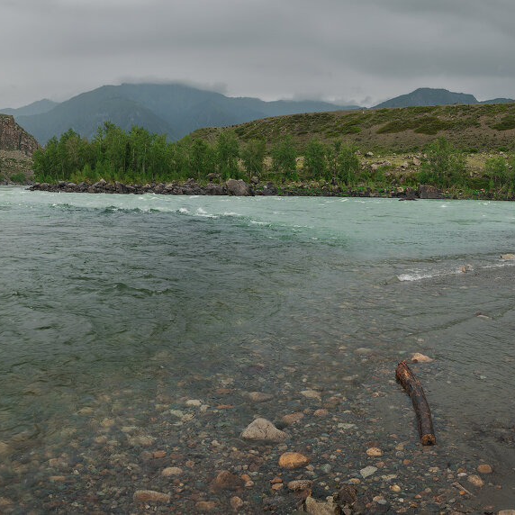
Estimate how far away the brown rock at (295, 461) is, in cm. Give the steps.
Endpoints: (278, 460), (309, 460)
True span ≈ 36.3 cm
Span in the image = 309 − 278 = 31 px
Focal length ≈ 500 px
Distance = focal length × true span / span in the image = 500 × 36.3 / 31 = 585.5 cm
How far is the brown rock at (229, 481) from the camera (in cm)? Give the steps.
Endpoints: (210, 486), (242, 481)
True span ≈ 35.6 cm
Span in the image = √((242 − 210)² + (486 − 481)²) = 32 px
Distance = focal length × true span / span in the image = 500 × 35.6 / 32 = 556.2 cm
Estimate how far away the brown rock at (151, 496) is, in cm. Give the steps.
Endpoints: (132, 495), (169, 496)
True span ≈ 38.6 cm
Span in the image = √((169 − 132)² + (496 − 495)²) = 37 px
Distance = focal length × true span / span in the image = 500 × 38.6 / 37 = 521.6 cm
